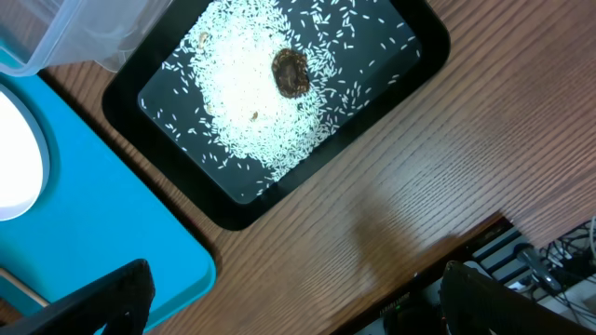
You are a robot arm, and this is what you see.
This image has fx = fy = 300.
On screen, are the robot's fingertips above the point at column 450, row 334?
Yes.
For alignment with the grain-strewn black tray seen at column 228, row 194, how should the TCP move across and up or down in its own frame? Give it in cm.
Left: 7.7 cm and down: 10.0 cm.
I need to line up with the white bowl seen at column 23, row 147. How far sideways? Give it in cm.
Left: 31.3 cm.
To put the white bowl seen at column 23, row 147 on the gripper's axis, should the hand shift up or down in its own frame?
Down.
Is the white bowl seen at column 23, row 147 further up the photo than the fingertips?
Yes.
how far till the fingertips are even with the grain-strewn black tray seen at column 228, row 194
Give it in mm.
228 mm.
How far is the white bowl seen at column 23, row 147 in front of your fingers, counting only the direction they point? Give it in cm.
24.6 cm.
